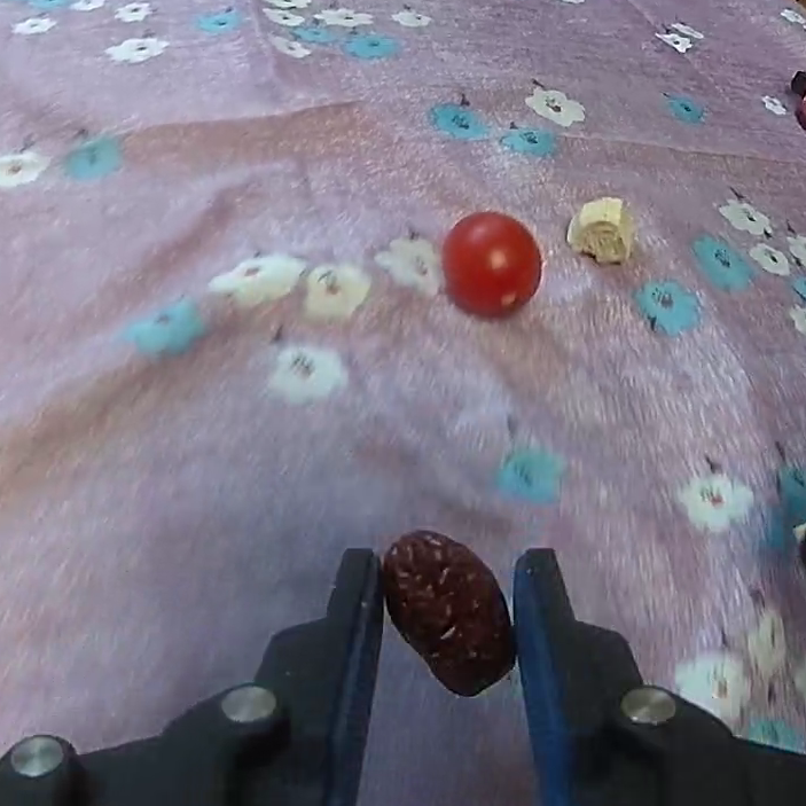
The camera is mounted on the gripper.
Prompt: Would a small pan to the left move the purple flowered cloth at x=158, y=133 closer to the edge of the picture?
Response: no

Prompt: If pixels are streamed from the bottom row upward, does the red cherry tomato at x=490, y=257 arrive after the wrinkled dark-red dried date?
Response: yes

